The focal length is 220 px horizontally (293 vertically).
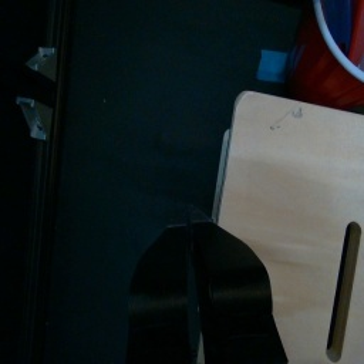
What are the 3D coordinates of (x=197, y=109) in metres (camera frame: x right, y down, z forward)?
(0.016, -0.060, 0.246)

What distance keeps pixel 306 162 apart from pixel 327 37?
0.054 metres

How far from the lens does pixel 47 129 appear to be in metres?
0.248

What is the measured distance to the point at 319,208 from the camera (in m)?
0.128

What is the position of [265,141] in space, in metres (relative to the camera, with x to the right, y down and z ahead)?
(0.048, -0.018, 0.128)

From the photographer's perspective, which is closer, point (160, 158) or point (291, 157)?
point (291, 157)

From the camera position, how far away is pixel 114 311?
0.258 meters

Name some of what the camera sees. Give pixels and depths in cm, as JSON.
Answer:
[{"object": "wooden box", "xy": [291, 199], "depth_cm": 12.9}]

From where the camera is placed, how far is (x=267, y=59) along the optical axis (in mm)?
237

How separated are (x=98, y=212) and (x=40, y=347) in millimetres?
144

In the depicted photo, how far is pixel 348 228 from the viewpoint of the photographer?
0.427 ft

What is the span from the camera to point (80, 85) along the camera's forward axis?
0.859 feet

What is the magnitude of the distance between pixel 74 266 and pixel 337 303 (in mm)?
258

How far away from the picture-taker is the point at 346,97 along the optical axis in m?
0.149

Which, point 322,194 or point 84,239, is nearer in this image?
point 322,194

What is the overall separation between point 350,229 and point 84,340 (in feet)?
0.920

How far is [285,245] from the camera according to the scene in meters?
0.130
